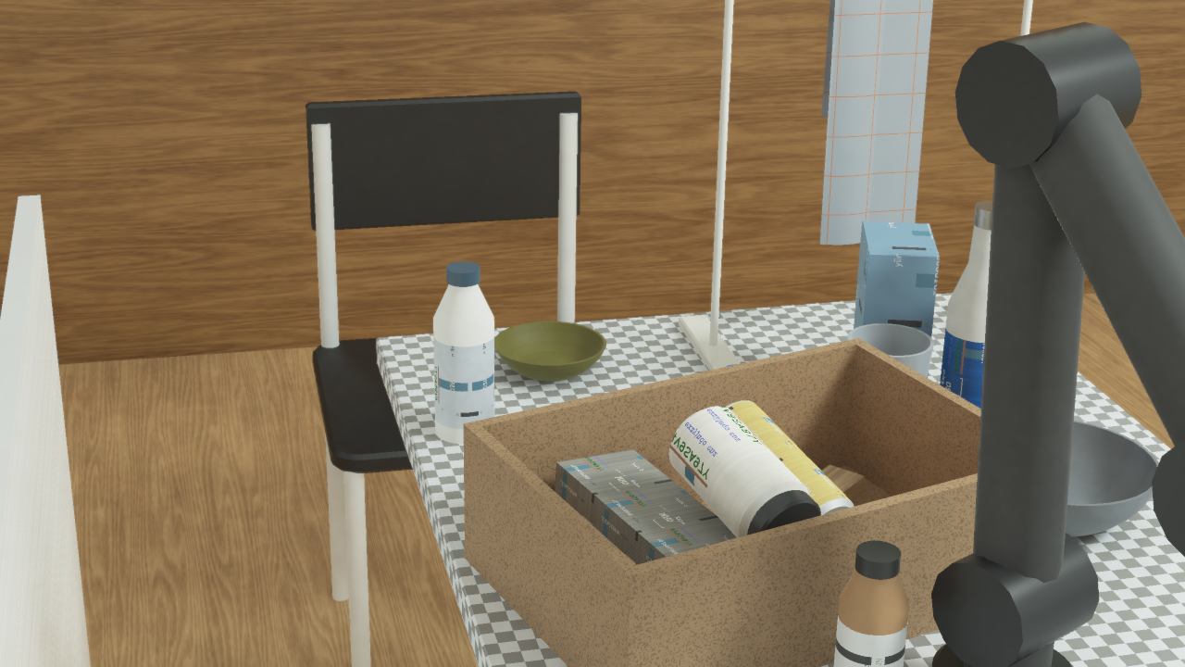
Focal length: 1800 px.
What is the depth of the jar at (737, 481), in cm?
130.1
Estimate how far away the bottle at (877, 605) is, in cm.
120.0
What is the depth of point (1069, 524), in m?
1.451
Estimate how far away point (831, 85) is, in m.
1.739
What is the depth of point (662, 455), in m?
1.496
